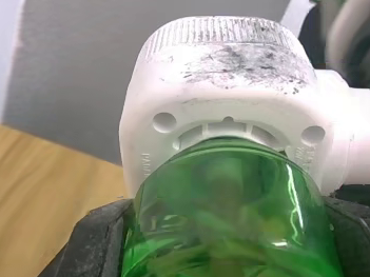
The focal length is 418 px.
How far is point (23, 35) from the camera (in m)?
0.68
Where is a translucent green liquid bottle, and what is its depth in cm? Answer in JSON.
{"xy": [230, 235], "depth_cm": 6.9}
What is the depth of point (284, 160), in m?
0.09
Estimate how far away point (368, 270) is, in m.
0.07
